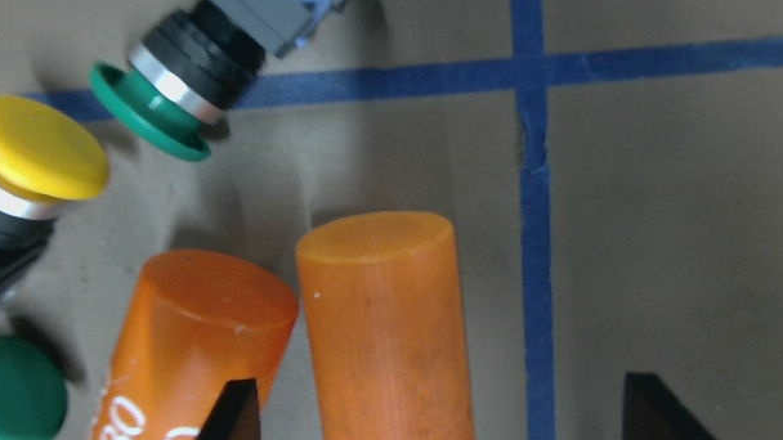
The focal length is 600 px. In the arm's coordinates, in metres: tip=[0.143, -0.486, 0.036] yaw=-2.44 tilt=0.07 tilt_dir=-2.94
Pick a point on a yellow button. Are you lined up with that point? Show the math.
Yellow button: pixel (32, 144)
Spot straight below the gripper: (433, 380)
Error right in the image ~ -0.102 m
Error up in the image ~ 0.068 m
Image right, in the arm's axes = (cos(yaw), sin(yaw)) = (cos(-2.44), sin(-2.44)) = (-0.764, -0.645)
Image up, in the arm's axes = (-sin(yaw), cos(yaw)) = (0.645, -0.764)
Move = error right * image right + error up * image up = -0.102 * (-0.764, -0.645) + 0.068 * (0.645, -0.764) = (0.122, 0.014) m
Goal = tip + move = (0.143, -0.486) + (0.122, 0.014) = (0.265, -0.472) m
Distance to move = sqrt(0.122**2 + 0.014**2) = 0.123 m
Lined up (within 0.02 m)? 0.123 >= 0.02, so no
